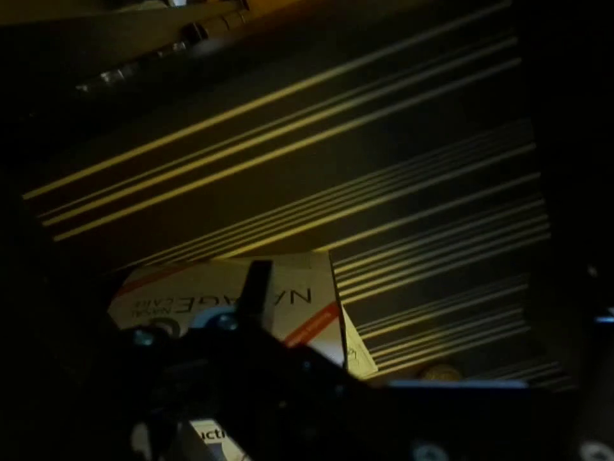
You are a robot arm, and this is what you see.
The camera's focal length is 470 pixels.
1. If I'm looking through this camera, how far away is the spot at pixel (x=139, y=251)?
About 38.2 cm from the camera.
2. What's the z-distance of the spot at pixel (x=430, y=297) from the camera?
That's 41.0 cm.
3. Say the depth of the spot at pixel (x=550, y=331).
About 14.3 cm.
